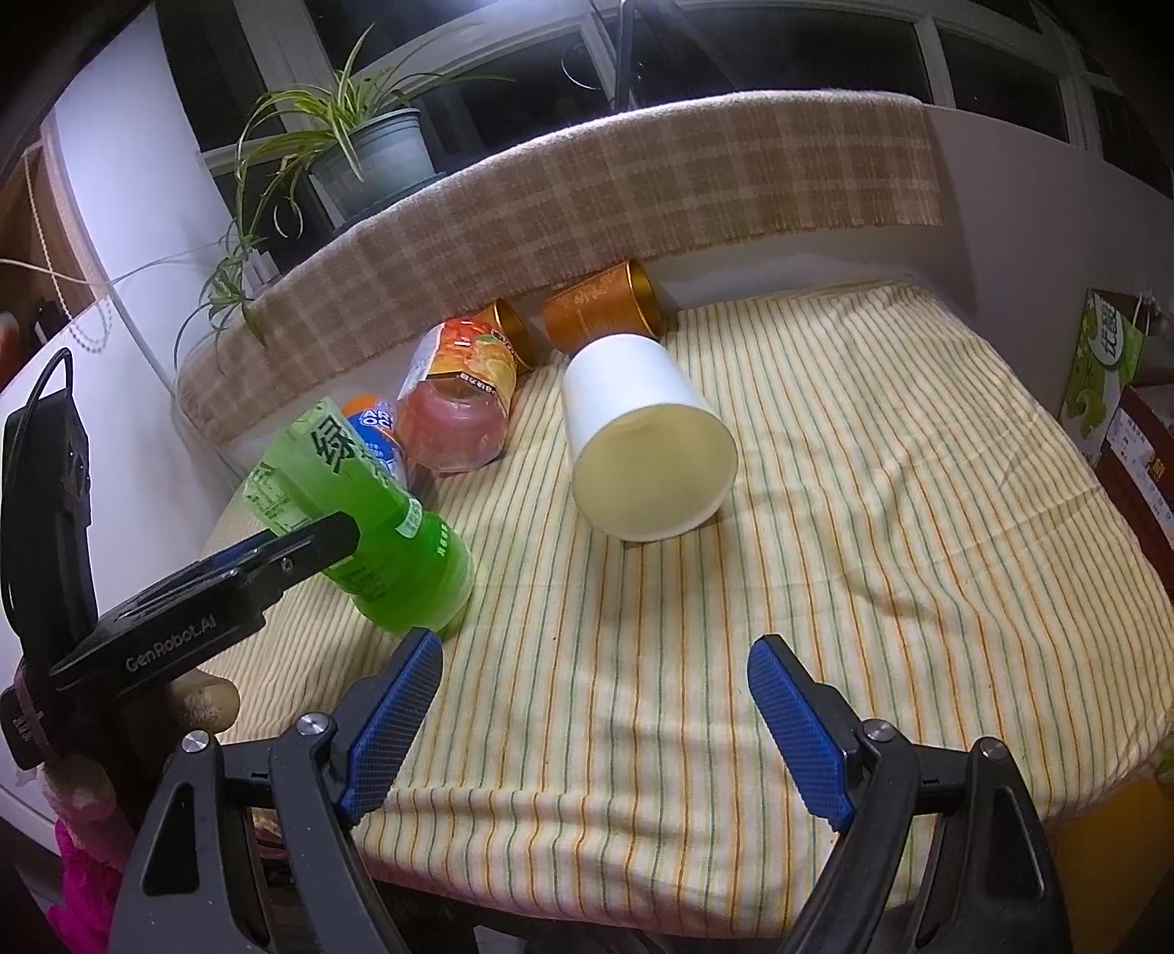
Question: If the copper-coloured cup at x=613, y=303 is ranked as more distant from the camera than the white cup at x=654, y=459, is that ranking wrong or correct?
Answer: Correct.

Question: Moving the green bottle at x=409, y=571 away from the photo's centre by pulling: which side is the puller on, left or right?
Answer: Left.

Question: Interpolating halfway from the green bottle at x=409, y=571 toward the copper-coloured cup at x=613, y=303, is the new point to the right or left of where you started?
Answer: Right.

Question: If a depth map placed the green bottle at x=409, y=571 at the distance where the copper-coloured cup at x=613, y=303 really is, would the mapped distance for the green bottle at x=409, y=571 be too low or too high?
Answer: Too high.

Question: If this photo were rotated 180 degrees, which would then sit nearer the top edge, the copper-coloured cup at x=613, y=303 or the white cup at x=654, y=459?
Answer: The white cup.

